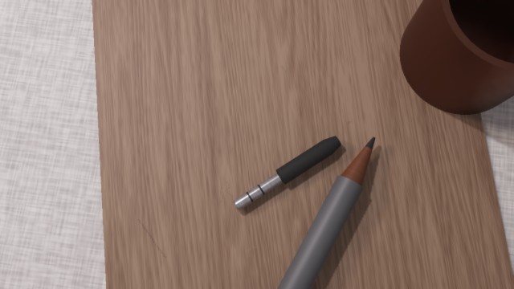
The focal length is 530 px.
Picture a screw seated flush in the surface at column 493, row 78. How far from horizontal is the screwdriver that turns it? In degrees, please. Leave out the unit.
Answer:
1
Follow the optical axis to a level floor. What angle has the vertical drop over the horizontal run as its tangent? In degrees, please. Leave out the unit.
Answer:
78
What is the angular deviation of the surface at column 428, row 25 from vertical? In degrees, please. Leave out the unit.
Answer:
1
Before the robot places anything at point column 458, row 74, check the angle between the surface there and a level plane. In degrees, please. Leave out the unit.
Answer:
89
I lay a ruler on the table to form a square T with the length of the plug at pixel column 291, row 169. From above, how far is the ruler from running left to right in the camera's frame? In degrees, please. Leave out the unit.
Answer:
60
